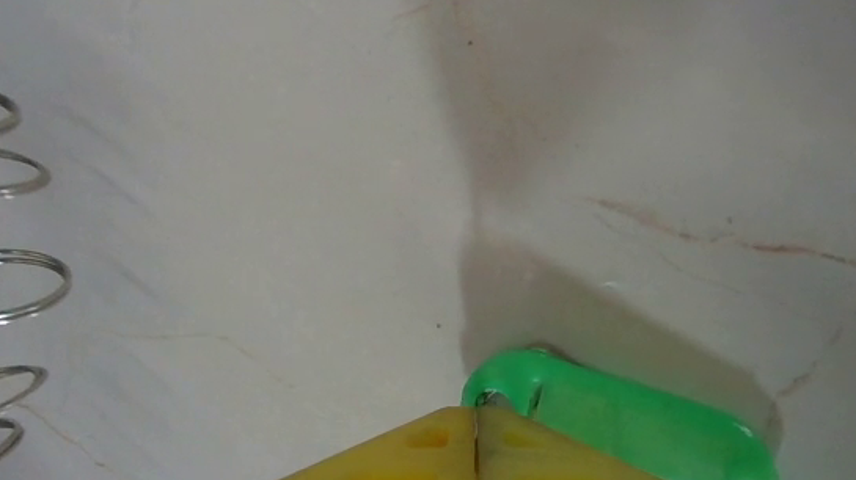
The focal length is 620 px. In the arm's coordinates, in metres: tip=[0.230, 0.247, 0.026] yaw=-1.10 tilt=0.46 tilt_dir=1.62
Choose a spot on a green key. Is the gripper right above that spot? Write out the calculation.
Green key: at (636, 438)
Spot straight below the gripper: (500, 406)
Offset right in the picture ≈ 0.022 m
Offset up in the picture ≈ 0.000 m
Picture right, in the arm's axes = (cos(yaw), sin(yaw)) = (cos(-1.10), sin(-1.10)) = (0.454, -0.891)
Picture up, in the arm's axes = (-sin(yaw), cos(yaw)) = (0.891, 0.454)
Move = offset right · picture right + offset up · picture up = 0.022 · (0.454, -0.891) + 0.000 · (0.891, 0.454) = (0.010, -0.020) m
New position = tip + move = (0.230, 0.247) + (0.010, -0.020) = (0.240, 0.227) m
Length of the move = √(0.010² + (-0.020)²) = 0.022 m
Lined up (within 0.02 m)? 0.022 ≥ 0.02, so no
